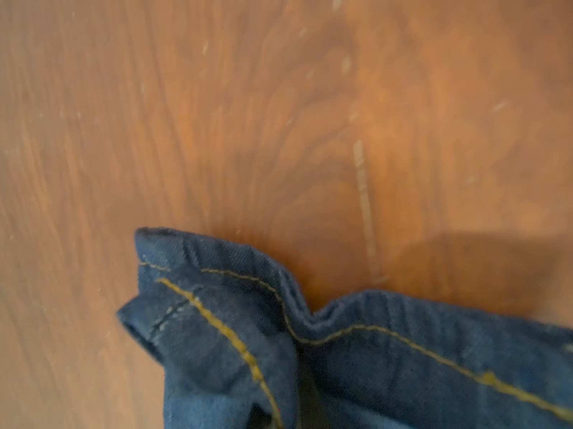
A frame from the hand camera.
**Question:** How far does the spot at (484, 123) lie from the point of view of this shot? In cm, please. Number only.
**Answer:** 7.0

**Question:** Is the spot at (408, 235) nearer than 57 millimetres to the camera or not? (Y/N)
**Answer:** N

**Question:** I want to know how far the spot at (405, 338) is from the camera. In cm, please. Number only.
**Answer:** 7.8

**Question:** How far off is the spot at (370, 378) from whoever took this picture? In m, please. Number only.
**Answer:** 0.080

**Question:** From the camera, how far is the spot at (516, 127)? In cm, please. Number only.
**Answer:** 6.7

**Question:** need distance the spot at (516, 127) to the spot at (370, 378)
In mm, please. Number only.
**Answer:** 84

